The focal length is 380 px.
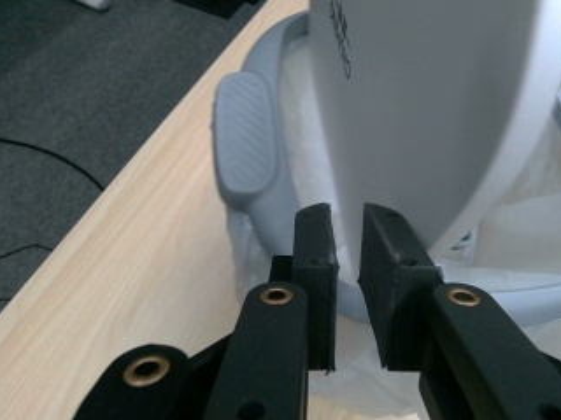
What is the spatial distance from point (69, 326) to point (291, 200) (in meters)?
0.34

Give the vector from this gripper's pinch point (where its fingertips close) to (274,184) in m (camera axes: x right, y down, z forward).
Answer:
(-0.021, -0.018, 0.045)

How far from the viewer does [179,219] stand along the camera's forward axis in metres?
0.44

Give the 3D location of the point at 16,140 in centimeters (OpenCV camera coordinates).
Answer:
(-89.6, -23.7, 137.1)

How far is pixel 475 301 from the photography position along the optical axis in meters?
0.07

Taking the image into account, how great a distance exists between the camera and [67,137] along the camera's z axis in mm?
1371

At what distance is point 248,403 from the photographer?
1.91 inches

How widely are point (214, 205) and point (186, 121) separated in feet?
0.44

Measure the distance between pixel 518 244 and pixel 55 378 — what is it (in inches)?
15.86

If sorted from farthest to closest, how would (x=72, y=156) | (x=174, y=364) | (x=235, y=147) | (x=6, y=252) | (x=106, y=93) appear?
(x=106, y=93)
(x=72, y=156)
(x=6, y=252)
(x=235, y=147)
(x=174, y=364)

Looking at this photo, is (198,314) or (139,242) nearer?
(198,314)

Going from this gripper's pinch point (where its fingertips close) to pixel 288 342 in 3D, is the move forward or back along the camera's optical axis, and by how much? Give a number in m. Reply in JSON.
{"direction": "back", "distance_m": 0.053}

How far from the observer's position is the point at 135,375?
0.06m

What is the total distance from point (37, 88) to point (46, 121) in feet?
0.59

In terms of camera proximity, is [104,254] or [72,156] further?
[72,156]

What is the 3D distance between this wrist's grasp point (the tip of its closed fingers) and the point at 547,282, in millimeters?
92

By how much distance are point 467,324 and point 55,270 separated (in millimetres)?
444

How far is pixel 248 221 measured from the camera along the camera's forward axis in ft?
0.52

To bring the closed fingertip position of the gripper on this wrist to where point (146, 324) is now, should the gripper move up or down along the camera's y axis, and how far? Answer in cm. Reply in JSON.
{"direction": "down", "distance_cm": 10.5}

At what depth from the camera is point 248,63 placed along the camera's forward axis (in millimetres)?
198

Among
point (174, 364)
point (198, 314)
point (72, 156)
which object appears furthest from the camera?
point (72, 156)

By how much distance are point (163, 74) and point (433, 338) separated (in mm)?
1603

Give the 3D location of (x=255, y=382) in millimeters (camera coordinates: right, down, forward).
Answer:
(-3, 23, 52)

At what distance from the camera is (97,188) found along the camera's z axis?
1271 millimetres

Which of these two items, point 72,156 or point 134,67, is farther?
point 134,67

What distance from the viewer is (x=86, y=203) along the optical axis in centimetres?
124.5

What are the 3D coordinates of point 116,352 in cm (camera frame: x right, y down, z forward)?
(-15.4, 13.5, 37.3)
